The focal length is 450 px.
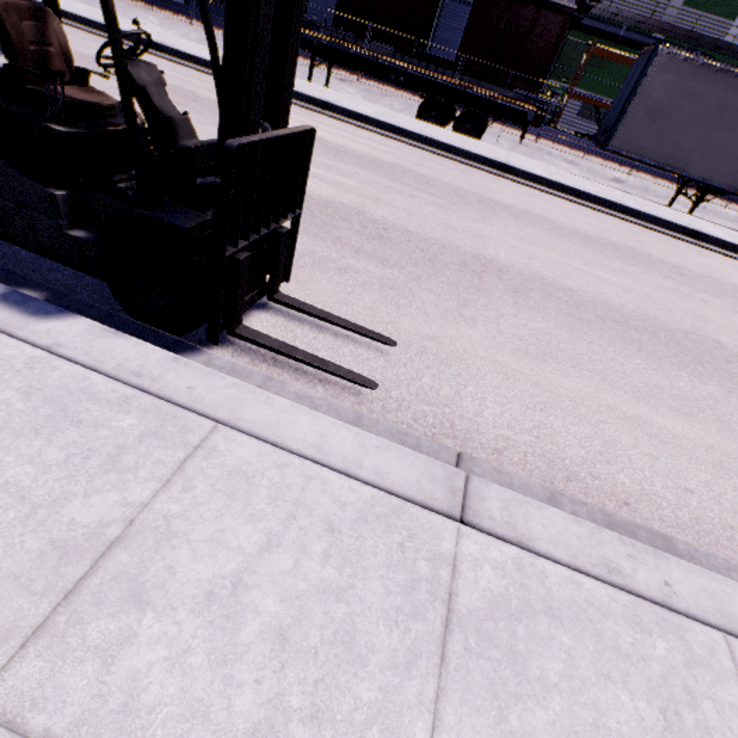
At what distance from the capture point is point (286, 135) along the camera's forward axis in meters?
2.75

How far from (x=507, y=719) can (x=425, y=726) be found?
30cm

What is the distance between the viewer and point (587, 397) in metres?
3.88

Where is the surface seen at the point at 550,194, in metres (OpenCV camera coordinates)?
(4.53, -4.35, 11.37)

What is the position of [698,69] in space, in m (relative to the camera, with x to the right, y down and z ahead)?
(9.28, -8.44, 12.96)

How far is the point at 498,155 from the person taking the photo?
12.7 m

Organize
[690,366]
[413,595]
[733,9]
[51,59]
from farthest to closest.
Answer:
1. [733,9]
2. [690,366]
3. [51,59]
4. [413,595]

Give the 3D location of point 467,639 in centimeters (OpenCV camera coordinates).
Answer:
(37, 102, 167)

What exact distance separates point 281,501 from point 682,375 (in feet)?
15.4

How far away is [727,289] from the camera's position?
8.38m

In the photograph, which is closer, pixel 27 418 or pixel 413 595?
pixel 413 595

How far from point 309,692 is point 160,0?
33921 millimetres

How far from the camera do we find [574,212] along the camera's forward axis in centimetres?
1038

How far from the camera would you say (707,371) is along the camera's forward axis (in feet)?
16.6

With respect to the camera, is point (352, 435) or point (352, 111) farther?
point (352, 111)

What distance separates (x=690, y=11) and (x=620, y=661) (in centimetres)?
4933

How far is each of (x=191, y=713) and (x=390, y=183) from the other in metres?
8.03

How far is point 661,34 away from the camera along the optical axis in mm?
35687

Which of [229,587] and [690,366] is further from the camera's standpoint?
[690,366]

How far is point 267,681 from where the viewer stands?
140cm

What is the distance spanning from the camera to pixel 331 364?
312 cm

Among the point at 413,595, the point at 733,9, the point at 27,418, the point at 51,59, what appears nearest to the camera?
the point at 413,595

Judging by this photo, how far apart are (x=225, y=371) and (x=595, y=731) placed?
244cm
